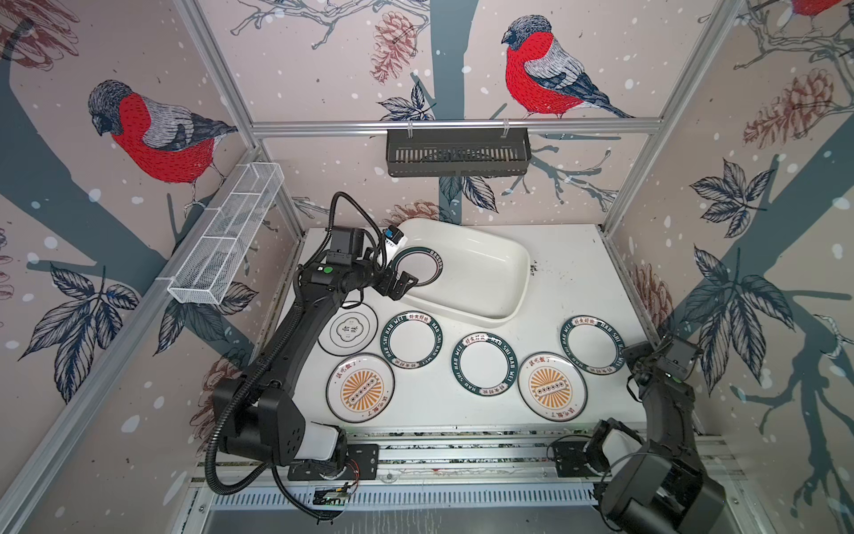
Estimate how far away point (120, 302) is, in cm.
58.7
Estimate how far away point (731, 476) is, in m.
0.734
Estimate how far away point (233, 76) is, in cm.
84.6
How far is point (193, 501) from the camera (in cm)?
71.5
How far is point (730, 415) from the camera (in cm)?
74.4
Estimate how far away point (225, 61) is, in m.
0.819
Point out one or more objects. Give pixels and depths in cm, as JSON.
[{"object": "green red ring plate", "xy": [434, 255], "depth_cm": 113.0}, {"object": "black hanging wire basket", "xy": [409, 150], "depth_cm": 96.2}, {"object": "white black line plate", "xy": [349, 331], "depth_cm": 96.4}, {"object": "white plastic bin", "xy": [485, 281], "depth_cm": 106.6}]
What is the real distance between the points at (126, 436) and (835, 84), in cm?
135.7
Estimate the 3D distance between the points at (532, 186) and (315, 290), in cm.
86.8
